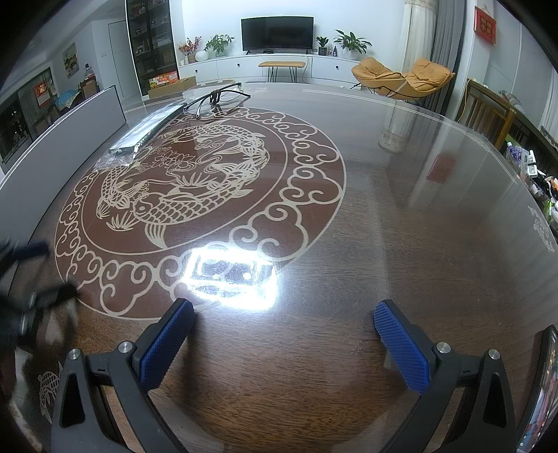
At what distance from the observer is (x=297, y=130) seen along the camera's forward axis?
0.23 meters

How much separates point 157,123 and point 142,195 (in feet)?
0.56

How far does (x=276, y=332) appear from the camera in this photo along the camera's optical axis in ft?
0.34

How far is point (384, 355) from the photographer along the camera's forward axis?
0.309 ft

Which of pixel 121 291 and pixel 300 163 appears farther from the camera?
pixel 300 163

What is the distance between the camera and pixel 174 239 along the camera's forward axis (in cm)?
14.0

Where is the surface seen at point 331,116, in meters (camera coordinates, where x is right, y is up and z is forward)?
(0.070, 0.177, 0.267)

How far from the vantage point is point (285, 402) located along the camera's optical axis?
0.270 feet

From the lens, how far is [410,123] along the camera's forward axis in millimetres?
282

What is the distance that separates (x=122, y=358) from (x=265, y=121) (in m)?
0.28

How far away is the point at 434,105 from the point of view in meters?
1.57

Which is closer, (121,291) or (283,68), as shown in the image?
(121,291)

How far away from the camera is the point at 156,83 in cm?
214.1

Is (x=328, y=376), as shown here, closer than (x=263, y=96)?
Yes

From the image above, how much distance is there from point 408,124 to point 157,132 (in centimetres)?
40.2

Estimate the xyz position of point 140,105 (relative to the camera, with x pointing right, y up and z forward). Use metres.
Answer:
(-0.394, 0.372, 0.411)

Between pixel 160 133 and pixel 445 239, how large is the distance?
36.9 cm

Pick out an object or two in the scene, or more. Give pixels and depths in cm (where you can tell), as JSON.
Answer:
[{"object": "glasses", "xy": [216, 99]}, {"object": "phone", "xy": [538, 390]}, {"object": "bag", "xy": [145, 130], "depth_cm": 24.3}]
